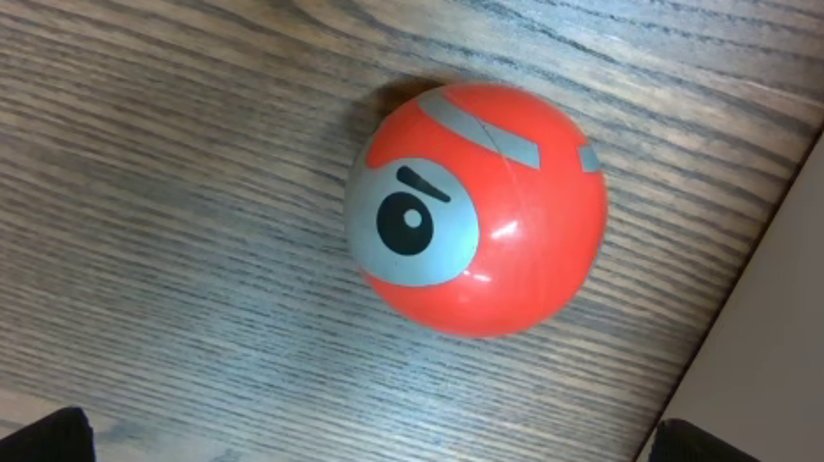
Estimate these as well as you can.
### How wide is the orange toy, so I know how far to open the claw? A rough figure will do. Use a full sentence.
The estimated width of the orange toy is 5 centimeters.

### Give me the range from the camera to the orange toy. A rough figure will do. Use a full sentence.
The distance from the camera to the orange toy is 11 centimeters.

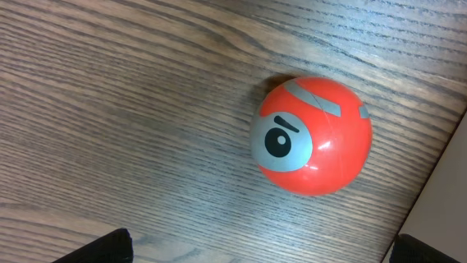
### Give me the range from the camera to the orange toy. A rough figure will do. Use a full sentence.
The distance from the camera to the orange toy is 11 centimeters.

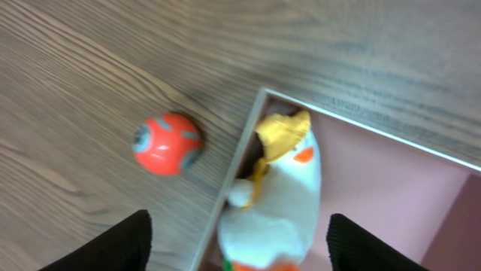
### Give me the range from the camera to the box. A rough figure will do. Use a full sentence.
The distance from the camera to the box is 22 centimeters.

